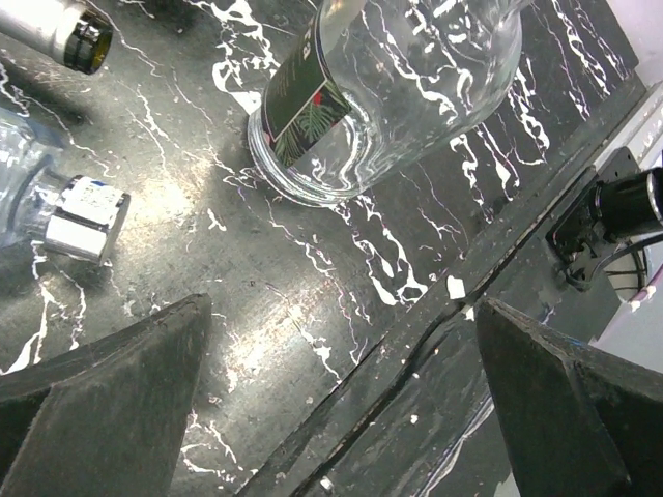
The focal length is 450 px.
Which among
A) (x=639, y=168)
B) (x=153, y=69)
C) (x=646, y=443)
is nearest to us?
(x=646, y=443)

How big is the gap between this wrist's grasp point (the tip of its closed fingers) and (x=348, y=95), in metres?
0.100

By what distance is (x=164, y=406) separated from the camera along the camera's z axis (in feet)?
0.374

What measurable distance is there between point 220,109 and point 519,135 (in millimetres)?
292

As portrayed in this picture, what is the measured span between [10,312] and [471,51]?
0.799 feet

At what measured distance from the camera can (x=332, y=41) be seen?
19.2 centimetres

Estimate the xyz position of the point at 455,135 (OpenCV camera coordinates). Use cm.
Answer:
(5.8, -5.3, 20.6)

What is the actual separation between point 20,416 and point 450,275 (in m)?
0.329

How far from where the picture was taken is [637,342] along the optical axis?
46.0 cm

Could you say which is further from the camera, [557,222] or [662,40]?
[662,40]

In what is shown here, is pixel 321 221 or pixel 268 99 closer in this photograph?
pixel 268 99

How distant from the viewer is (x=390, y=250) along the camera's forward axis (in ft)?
1.096

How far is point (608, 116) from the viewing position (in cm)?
52.2

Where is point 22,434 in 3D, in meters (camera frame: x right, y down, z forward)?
(-0.045, 0.027, 0.066)

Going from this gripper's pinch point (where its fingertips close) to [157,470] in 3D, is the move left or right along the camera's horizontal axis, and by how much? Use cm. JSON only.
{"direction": "left", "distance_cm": 4.7}

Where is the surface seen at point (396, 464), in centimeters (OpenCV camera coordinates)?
(4.5, 15.0, 30.6)

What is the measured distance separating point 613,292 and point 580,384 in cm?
45.0

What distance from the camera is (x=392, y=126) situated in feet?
0.663

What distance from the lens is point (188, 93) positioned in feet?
0.931

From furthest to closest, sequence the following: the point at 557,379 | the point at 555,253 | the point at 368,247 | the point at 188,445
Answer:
1. the point at 555,253
2. the point at 368,247
3. the point at 188,445
4. the point at 557,379

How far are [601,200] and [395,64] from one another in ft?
1.172

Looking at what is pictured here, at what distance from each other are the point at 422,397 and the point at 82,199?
0.256 metres

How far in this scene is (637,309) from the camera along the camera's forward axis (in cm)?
47.0

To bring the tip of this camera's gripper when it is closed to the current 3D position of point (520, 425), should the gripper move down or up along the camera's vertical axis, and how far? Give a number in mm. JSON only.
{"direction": "down", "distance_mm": 26}

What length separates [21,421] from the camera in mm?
66

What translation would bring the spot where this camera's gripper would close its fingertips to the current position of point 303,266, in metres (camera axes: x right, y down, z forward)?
(-0.022, -0.007, 0.149)

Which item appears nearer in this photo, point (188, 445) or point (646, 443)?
point (646, 443)
